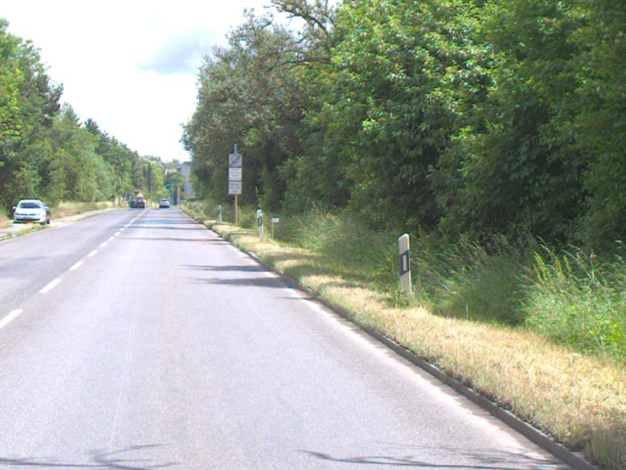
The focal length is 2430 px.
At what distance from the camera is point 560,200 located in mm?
39451

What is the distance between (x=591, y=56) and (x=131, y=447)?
22877 mm

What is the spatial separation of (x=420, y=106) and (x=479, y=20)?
178cm

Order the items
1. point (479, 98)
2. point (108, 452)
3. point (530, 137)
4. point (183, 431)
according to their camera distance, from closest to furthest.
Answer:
point (108, 452)
point (183, 431)
point (530, 137)
point (479, 98)

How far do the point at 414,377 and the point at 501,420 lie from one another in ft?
13.0

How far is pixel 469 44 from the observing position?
42.2m

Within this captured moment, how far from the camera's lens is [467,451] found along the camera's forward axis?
1489cm

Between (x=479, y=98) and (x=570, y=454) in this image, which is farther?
(x=479, y=98)

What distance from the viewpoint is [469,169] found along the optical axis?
43843mm

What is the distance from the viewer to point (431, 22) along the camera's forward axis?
4364cm

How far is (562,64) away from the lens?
119 feet

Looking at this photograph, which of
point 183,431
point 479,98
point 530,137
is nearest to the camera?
point 183,431

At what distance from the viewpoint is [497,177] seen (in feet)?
131

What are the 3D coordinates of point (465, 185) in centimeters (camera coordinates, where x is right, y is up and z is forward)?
(255, 83, 4084)

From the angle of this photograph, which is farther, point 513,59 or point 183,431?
point 513,59

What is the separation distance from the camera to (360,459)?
14.5 meters

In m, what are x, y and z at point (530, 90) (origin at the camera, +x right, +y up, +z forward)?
(3.47, 2.30, 39.07)

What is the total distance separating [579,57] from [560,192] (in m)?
2.54

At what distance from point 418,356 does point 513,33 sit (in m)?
14.8

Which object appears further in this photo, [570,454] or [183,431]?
[183,431]

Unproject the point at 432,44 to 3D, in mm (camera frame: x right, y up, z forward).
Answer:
(2073, 3298, 42519)

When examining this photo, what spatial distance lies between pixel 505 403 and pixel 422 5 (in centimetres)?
2801

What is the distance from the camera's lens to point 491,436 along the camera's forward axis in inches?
624
